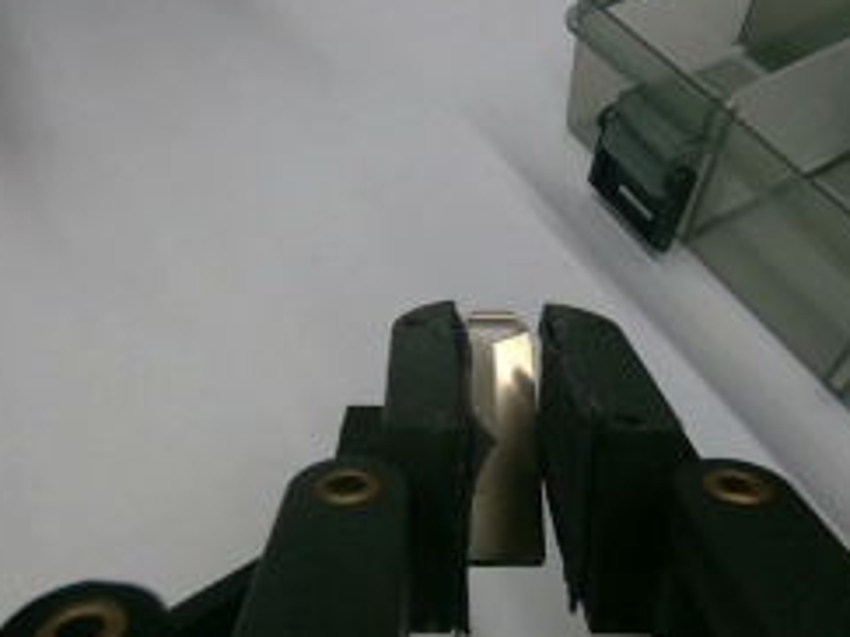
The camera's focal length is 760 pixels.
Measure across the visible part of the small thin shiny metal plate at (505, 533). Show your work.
Real size ≈ 3.2 cm
Opposite edges: (503, 312), (507, 564)
Size in the image = √((507 − 503)² + (564 − 312)²) = 252 px
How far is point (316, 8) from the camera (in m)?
0.242
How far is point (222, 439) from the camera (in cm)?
15.6
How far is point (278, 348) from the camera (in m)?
0.169
